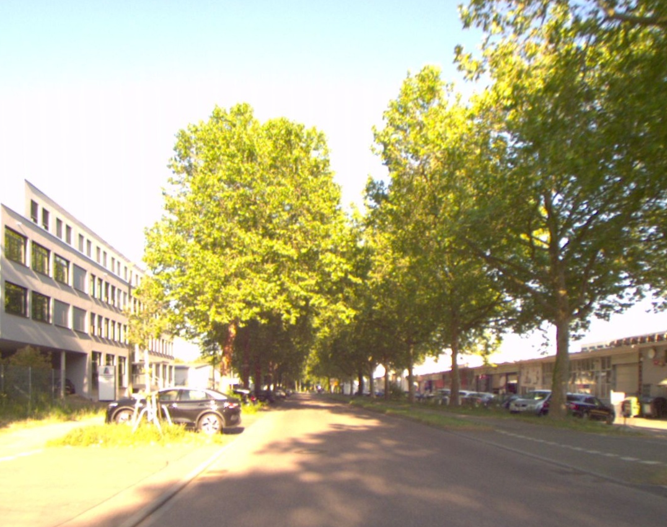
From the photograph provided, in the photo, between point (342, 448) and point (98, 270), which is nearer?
point (342, 448)

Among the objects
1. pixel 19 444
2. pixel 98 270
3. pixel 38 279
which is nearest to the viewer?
pixel 19 444

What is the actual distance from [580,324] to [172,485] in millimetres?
25865

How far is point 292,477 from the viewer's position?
1036cm

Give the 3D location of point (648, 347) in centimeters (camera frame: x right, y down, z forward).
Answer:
(2240, 622, 4167)

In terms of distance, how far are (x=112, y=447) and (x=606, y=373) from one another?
43396mm

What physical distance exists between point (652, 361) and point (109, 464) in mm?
40244

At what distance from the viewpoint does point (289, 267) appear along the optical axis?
29.8m

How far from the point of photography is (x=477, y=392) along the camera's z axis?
115ft

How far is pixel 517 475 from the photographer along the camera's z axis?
27.6ft

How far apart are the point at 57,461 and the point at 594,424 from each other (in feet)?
47.5

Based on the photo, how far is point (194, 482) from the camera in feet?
31.7

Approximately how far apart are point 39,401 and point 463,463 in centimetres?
2377

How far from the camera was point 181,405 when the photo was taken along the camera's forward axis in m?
17.8

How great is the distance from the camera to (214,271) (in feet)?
83.8

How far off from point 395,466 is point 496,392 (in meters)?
24.3

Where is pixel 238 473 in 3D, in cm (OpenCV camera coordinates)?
(-192, 420, 1069)

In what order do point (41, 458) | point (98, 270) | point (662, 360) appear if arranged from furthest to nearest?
point (98, 270) → point (662, 360) → point (41, 458)

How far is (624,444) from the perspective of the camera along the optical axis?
11561 mm

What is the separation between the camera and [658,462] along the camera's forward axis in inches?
358

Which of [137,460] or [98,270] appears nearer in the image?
[137,460]

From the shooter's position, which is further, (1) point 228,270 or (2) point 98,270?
(2) point 98,270

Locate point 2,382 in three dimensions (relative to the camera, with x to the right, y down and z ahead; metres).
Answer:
(-14.21, 4.99, 22.82)
